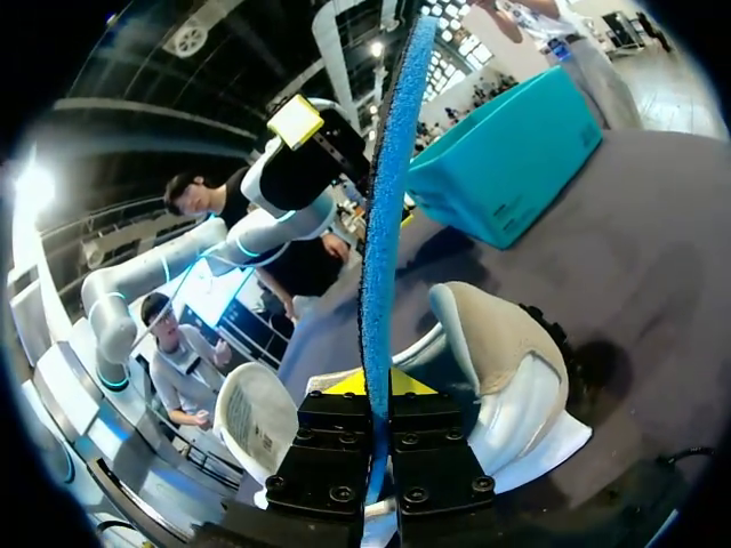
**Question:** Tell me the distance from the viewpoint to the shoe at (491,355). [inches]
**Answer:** 3.1in

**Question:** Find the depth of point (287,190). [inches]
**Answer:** 8.6in

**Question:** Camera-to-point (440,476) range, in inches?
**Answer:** 1.9in

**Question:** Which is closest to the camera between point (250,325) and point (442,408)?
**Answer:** point (442,408)

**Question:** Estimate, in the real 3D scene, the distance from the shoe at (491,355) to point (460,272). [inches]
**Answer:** 9.8in

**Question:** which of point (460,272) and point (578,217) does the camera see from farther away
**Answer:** point (460,272)

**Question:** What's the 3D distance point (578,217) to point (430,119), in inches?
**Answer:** 289.3in

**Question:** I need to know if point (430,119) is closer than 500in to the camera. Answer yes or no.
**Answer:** yes

